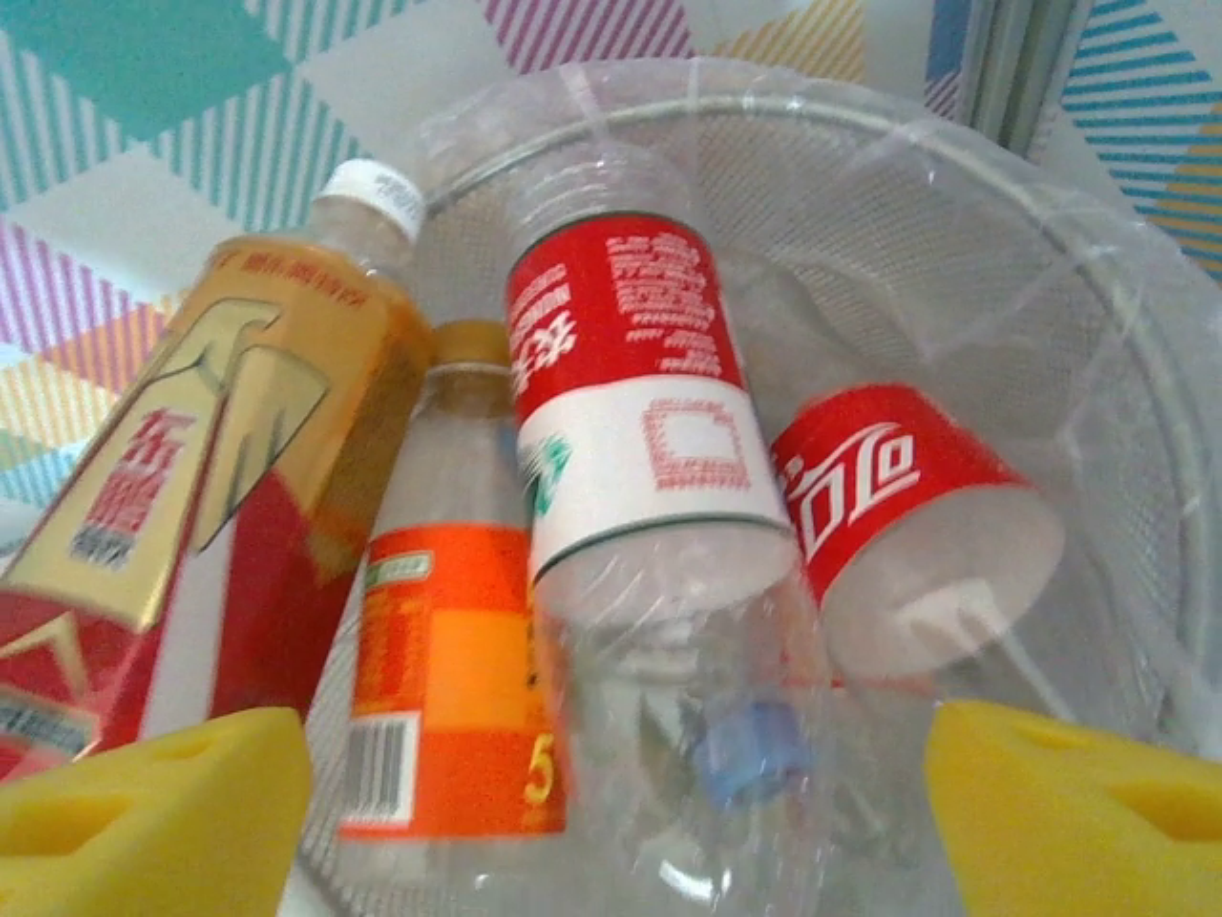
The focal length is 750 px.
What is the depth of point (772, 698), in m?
0.152
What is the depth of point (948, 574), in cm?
16.6
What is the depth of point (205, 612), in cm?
15.5
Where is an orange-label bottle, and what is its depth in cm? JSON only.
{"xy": [451, 744], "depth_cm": 17.6}
